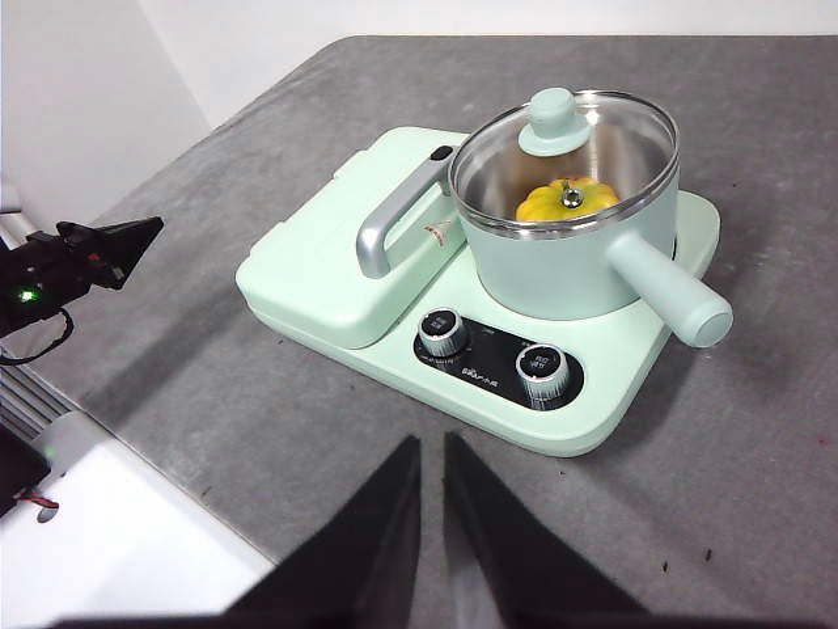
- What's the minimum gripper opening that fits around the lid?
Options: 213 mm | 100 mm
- 100 mm
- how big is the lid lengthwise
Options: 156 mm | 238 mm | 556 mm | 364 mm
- 156 mm
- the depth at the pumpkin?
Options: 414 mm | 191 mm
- 414 mm
